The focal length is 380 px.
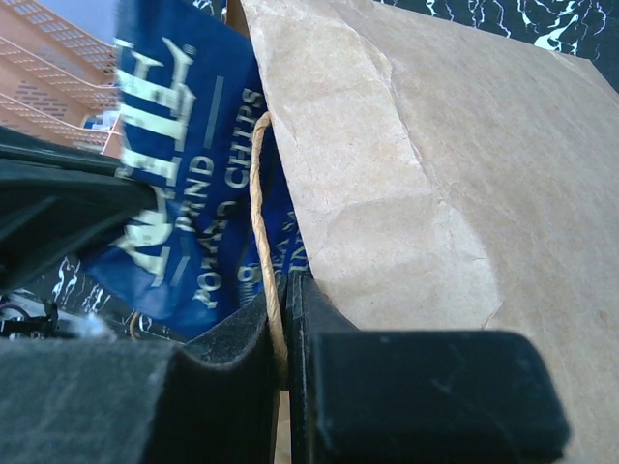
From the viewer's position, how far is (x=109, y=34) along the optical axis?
34.37 inches

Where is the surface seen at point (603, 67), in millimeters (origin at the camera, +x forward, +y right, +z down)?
(375, 292, -168)

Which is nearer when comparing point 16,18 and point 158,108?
point 158,108

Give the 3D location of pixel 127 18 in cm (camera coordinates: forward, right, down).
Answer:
(12.5, -6.1, -7.2)

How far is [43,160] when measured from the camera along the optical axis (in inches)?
5.77

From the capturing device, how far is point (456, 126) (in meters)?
0.16

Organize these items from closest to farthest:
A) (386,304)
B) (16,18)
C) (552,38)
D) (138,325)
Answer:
1. (386,304)
2. (552,38)
3. (138,325)
4. (16,18)

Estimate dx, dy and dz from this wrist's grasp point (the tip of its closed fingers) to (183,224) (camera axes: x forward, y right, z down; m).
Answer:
(0.015, -0.047, -0.021)

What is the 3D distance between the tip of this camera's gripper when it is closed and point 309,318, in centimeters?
5.7

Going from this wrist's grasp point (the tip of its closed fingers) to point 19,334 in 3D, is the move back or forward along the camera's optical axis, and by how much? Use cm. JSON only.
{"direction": "forward", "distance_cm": 34.5}

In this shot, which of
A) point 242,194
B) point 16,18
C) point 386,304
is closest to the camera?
point 386,304

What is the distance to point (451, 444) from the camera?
29mm

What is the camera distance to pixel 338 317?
0.307 feet

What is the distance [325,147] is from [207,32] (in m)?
0.06

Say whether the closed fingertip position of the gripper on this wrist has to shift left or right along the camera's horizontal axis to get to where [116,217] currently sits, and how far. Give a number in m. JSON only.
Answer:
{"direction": "left", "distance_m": 0.075}

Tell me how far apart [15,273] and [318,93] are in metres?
0.15

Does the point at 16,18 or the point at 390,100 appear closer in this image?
the point at 390,100

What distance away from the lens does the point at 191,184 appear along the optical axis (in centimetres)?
15.9

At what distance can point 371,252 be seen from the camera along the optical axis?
12.8cm

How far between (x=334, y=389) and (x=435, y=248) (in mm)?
103

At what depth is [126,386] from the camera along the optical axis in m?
0.03

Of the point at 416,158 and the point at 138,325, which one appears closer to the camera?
the point at 416,158

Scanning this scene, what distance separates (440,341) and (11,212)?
0.566 feet

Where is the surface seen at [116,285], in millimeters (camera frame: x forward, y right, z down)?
(173, -89, 23)

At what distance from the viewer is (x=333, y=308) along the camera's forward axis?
0.10 m

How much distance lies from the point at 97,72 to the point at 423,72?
82.8cm
